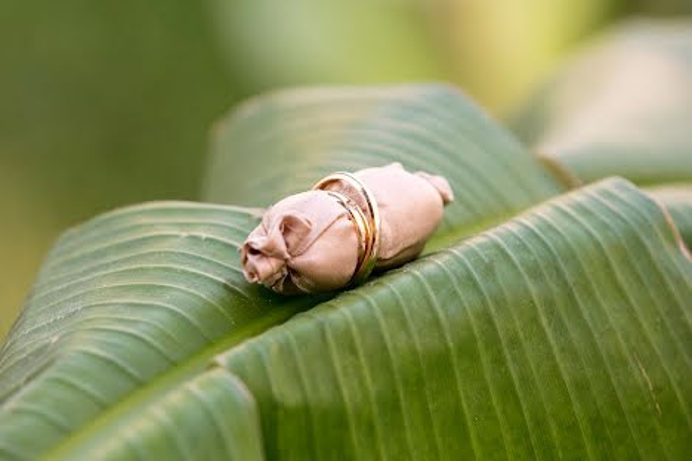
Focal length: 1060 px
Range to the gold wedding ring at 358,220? Approx. 202mm.
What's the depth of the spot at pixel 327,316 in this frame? Approx. 199mm.
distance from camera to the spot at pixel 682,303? Approx. 233mm.
